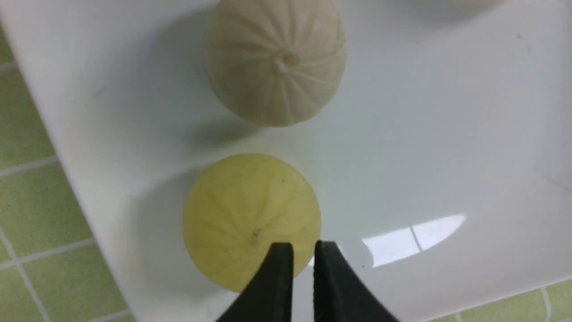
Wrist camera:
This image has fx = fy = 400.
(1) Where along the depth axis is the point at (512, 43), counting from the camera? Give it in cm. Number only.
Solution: 18.1
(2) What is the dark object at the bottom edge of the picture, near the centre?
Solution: It is the two-fingered end of a gripper.
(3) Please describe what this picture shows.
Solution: The picture shows a yellow rounded item and a beige ridged item on a smooth white surface above green tiles, with part of another pale item at the top and a dark gripper at the bottom.
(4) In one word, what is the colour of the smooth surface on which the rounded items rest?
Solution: White
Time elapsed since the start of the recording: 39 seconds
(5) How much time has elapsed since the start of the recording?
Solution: 39 seconds
